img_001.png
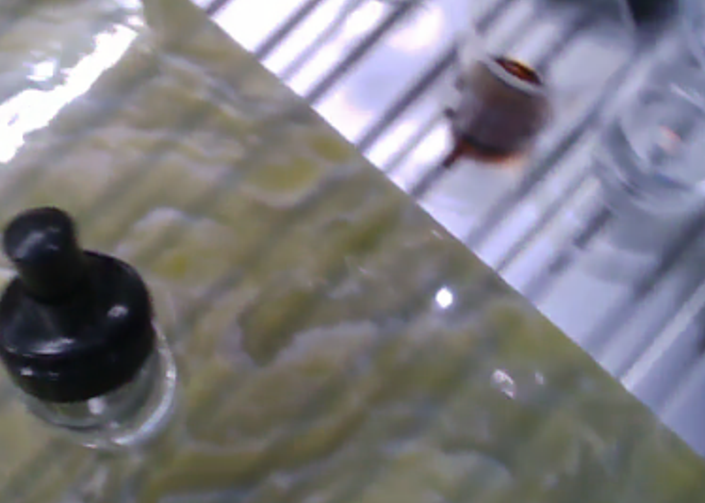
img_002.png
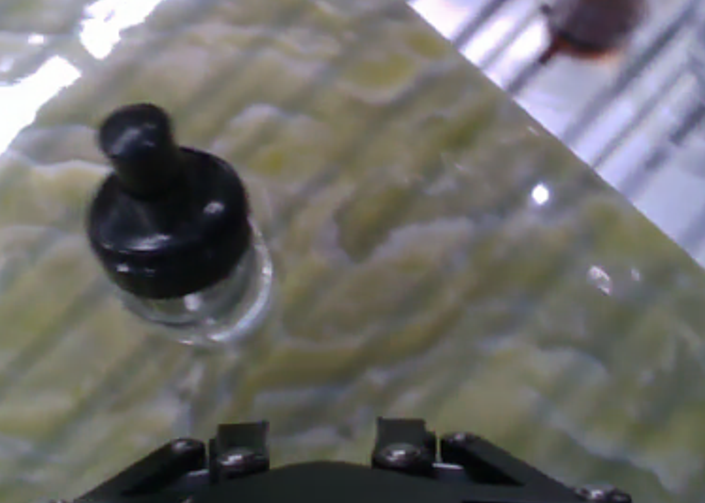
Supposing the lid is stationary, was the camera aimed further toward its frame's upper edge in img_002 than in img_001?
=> no
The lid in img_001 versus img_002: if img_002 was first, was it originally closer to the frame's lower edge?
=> no
